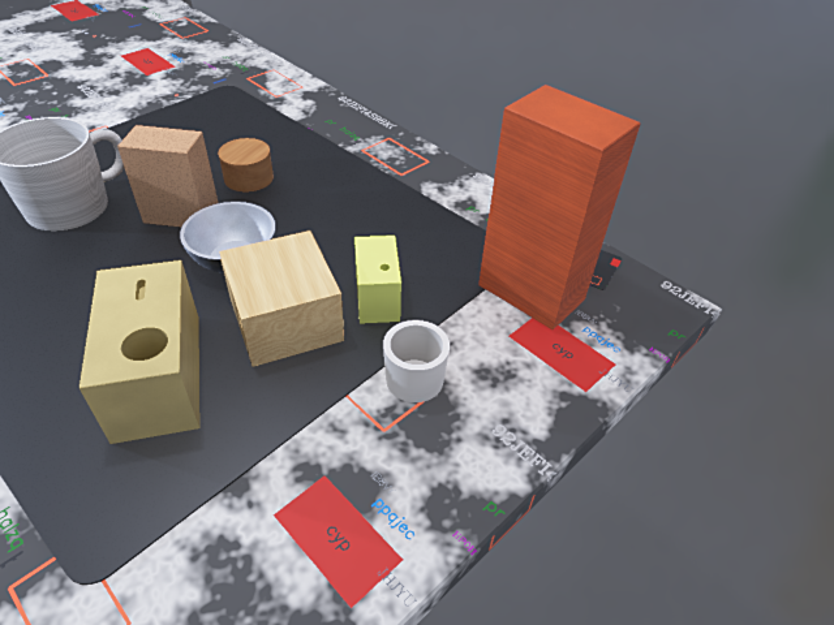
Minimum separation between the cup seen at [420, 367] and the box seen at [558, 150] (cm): 9cm
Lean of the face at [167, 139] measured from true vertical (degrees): 90°
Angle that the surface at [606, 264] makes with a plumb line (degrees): 90°
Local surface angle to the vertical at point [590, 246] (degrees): 0°
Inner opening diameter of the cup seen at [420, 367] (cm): 4cm
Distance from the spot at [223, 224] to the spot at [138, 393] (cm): 23cm
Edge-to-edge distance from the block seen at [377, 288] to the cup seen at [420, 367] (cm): 4cm
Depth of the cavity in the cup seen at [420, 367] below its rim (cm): 4cm
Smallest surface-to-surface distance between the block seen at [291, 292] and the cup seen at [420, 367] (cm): 4cm
